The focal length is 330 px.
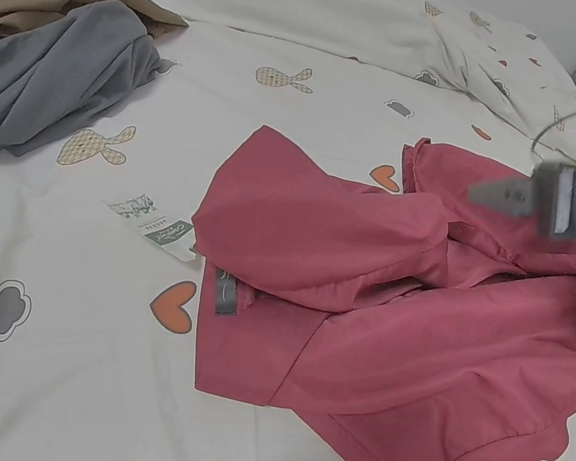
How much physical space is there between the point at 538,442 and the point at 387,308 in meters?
0.15

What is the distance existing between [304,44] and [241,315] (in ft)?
1.66

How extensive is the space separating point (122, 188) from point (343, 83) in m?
0.34

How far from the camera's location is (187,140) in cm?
37.2

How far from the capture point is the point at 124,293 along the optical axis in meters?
0.26

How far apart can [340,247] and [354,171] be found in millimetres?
186

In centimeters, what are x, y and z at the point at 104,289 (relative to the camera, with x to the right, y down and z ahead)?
(-14.6, 3.7, 25.7)

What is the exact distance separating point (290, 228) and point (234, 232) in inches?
1.33

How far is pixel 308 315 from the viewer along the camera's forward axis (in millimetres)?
231

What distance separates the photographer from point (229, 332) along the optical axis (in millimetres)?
229

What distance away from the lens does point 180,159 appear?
35.3cm

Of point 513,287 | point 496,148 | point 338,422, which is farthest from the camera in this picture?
point 496,148

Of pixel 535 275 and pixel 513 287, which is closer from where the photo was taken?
pixel 513 287

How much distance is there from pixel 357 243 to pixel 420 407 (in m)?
0.12

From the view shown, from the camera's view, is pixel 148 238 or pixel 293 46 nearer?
pixel 148 238

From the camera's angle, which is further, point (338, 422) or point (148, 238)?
point (148, 238)

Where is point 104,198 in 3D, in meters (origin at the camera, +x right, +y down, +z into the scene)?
(-0.170, -0.036, 0.313)

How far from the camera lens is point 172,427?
0.20 metres

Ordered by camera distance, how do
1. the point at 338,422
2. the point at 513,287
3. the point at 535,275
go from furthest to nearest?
the point at 535,275 > the point at 513,287 > the point at 338,422

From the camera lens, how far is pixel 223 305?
0.804ft

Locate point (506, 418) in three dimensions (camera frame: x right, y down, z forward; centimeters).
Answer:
(13.9, 11.8, 15.8)

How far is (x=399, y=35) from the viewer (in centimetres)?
55.6

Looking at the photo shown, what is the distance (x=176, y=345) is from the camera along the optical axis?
234 millimetres
